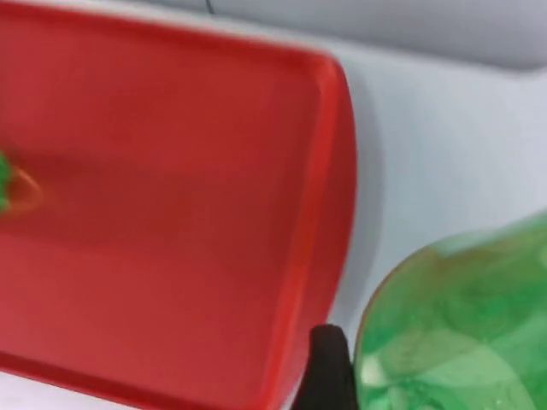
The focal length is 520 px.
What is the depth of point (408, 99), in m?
0.38
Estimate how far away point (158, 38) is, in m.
0.40
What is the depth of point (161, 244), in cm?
36.9
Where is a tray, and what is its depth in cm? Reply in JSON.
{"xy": [172, 272], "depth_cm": 36.4}
